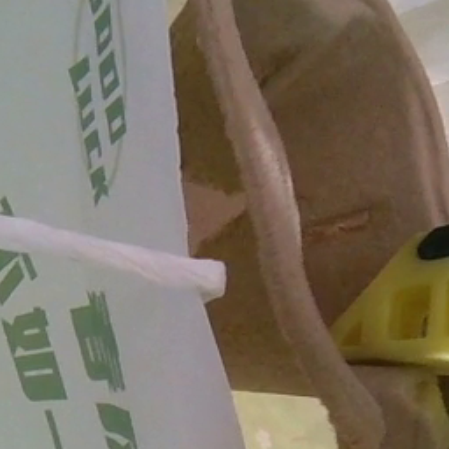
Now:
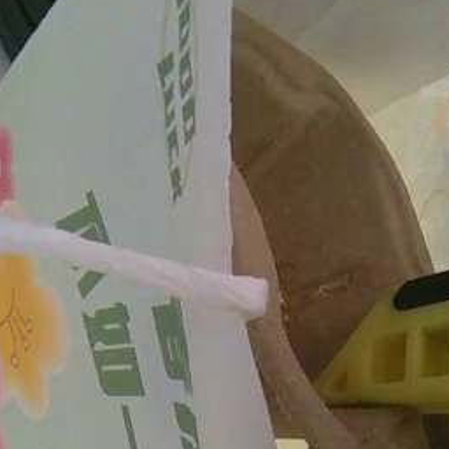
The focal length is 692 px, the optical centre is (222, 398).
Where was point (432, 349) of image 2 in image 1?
moved
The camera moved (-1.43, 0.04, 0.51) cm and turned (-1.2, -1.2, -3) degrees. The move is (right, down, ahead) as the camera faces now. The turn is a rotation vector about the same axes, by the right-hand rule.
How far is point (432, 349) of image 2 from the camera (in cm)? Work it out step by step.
Match in image 1: it moved, so can't triangulate
Depth by eye ≈ 14.1 cm
